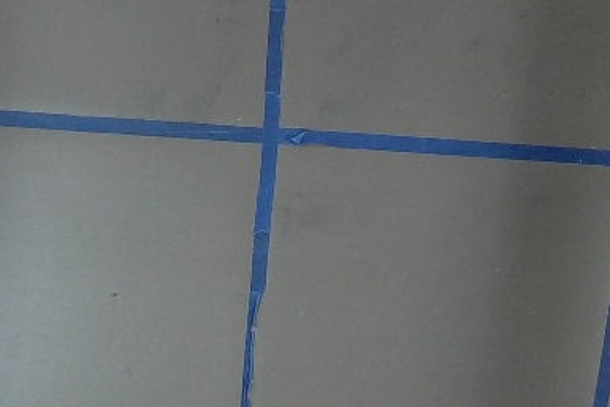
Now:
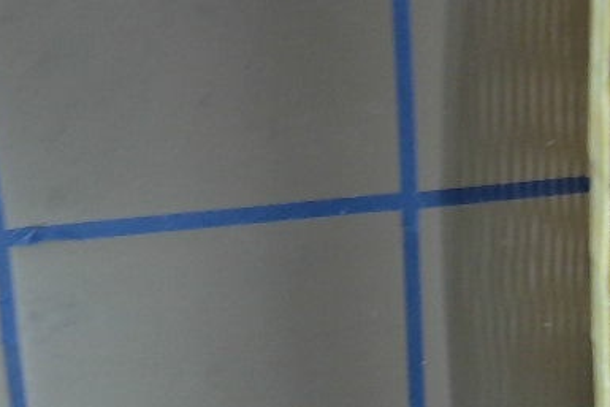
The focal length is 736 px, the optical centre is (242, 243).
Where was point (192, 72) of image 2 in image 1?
[472, 14]
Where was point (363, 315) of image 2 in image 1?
[578, 258]
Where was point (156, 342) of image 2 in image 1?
[390, 252]
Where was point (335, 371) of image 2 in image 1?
[543, 304]
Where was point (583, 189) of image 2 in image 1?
out of view
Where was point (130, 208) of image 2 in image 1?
[393, 127]
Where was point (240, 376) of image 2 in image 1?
[458, 295]
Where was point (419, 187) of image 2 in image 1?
out of view
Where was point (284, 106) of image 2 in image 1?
[546, 58]
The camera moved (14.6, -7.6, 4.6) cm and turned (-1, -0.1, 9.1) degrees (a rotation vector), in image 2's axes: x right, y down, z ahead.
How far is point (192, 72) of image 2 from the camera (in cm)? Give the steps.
Same point in image 1: (472, 14)
Lens distortion: small
Corrected for the turn = (472, 14) rotated by (1, 0.1, -9.1) degrees = (434, -34)
Shift in x = 434 - 192 = 242 px
Pixels from centre = 434 - 242 = 192 px
Depth = (focal length * move right - pixels from centre * move ahead) / shift = (736 * 14.6 - 192 * 4.6) / 242 = (10745.6 - 883.2) / 242 = 9862.4 / 242 = 40.8 cm
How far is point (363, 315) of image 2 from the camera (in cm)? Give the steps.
Same point in image 1: (578, 258)
Lens distortion: small
Corrected for the turn = (578, 258) rotated by (1, 0.1, -9.1) degrees = (577, 192)
Shift in x = 577 - 363 = 214 px
Pixels from centre = 577 - 242 = 335 px
Depth = (focal length * move right - pixels from centre * move ahead) / shift = (736 * 14.6 - 335 * 4.6) / 214 = (10745.6 - 1541) / 214 = 9204.6 / 214 = 43.0 cm
